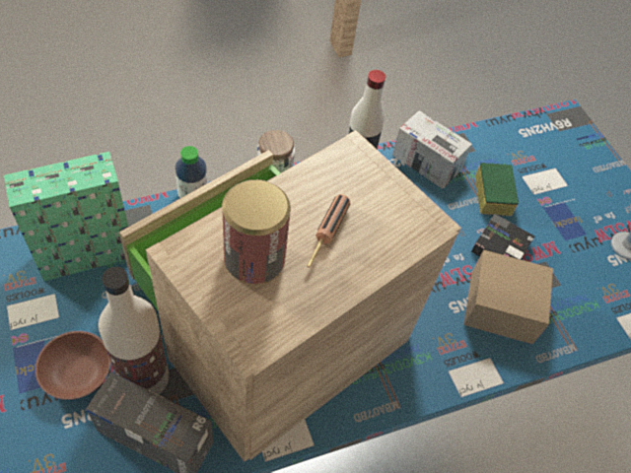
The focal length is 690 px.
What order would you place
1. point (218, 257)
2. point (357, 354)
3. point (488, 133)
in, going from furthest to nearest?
point (488, 133)
point (357, 354)
point (218, 257)

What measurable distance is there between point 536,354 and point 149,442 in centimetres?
63.4

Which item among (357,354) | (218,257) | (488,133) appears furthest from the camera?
(488,133)

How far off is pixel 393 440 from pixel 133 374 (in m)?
1.207

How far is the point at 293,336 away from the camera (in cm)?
77.2

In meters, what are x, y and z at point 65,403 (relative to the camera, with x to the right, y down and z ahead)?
(-0.376, 0.251, 1.018)

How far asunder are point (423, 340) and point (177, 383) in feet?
1.320

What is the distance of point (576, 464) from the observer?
2000 millimetres

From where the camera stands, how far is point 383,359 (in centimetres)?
110.8

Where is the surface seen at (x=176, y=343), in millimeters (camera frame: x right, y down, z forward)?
(-195, 150, 956)

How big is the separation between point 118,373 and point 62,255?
0.244 meters

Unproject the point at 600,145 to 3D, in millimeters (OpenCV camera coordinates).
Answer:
(581, -186, 1424)

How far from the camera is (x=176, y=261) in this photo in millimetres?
813

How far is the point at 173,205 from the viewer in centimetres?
106.3

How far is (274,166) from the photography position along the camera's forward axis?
1195 mm

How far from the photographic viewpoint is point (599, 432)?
206.3 centimetres

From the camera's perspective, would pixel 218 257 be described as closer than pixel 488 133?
Yes

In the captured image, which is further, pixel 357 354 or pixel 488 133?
pixel 488 133

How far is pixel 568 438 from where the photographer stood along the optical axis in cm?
204.3

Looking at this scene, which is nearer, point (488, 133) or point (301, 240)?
point (301, 240)

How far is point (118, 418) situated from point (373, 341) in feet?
1.203

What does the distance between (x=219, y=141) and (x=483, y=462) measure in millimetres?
1434

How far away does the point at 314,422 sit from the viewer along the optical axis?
3.412ft
